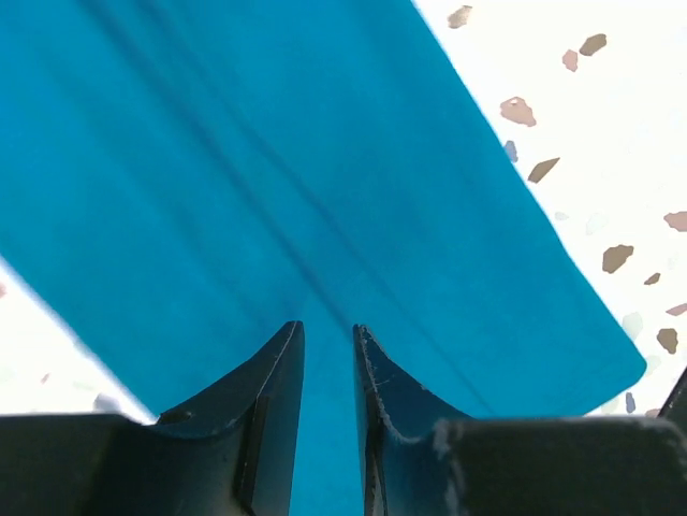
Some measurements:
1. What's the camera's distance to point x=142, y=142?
19.3 centimeters
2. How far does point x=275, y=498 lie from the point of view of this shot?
9.9 centimeters
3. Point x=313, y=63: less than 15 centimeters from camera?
no
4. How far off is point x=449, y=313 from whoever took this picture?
23.2 centimeters
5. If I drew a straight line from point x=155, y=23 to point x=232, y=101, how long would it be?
4.4 centimeters
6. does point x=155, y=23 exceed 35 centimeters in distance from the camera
no
